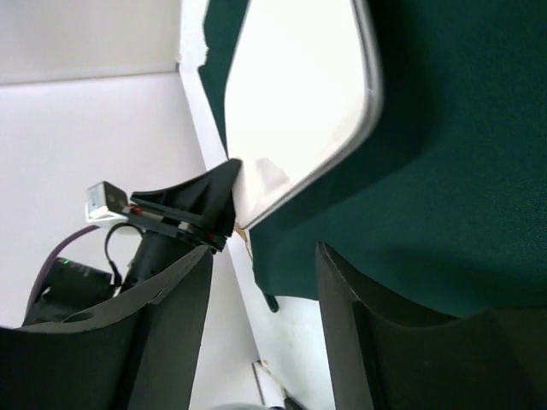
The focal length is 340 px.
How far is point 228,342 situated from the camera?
0.754m

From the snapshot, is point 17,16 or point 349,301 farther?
point 17,16

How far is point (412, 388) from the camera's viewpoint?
53mm

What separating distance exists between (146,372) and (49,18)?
72.1 cm

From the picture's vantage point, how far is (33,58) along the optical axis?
0.656 metres

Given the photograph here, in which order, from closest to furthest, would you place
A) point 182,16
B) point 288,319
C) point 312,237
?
point 312,237, point 288,319, point 182,16

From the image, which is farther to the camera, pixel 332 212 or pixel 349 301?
pixel 332 212

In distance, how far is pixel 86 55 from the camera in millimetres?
694

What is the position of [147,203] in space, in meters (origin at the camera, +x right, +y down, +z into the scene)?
(-0.130, -0.004, 0.344)

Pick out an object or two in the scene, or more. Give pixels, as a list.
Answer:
- plate (295,94)

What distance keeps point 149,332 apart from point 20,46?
0.772m

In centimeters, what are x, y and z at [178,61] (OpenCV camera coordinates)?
(-22.7, -34.3, 78.6)

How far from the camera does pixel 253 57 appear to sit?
27.0 centimetres

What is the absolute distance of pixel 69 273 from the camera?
301 millimetres

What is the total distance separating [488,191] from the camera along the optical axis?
134 mm

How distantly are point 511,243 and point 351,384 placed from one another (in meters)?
0.091

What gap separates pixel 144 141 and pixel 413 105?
2.433 ft

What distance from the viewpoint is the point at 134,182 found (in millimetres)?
766
